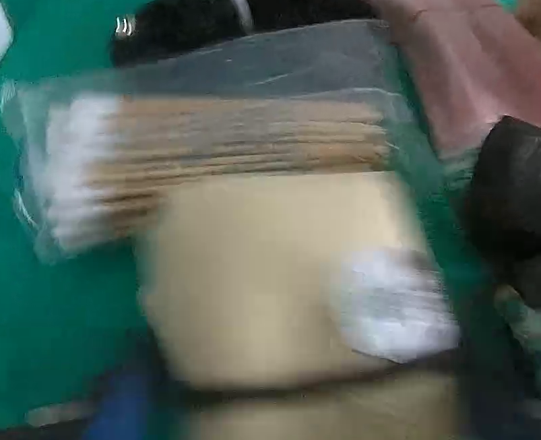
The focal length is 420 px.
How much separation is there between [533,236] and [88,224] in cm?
13.0

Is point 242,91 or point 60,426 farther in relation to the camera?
point 242,91

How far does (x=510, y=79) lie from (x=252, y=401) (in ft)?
0.502

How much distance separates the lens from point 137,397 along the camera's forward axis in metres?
0.087

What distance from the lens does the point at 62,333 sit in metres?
0.122

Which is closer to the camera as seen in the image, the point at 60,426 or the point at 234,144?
the point at 60,426

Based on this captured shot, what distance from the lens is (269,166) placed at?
0.413 feet

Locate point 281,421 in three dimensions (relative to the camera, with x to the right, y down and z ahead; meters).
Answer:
(0.002, 0.044, 0.083)

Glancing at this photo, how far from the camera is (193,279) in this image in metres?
0.102

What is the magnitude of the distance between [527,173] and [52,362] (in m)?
0.156

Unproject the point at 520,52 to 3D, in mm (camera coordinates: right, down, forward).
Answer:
(105, -72, 142)

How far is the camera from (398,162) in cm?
14.0

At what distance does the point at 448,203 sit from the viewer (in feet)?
0.455

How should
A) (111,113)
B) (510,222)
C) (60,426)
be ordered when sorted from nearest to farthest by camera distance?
1. (60,426)
2. (510,222)
3. (111,113)

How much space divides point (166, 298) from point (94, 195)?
0.041m

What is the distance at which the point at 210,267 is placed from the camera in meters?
0.102

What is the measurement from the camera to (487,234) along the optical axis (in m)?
0.113

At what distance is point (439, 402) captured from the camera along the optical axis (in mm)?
81

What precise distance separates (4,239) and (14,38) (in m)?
0.157

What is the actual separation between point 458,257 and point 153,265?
9.6cm

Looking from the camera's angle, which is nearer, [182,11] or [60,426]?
[60,426]

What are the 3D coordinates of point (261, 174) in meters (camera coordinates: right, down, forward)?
(-0.003, -0.014, 0.125)

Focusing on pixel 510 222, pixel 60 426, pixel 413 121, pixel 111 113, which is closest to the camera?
pixel 60 426
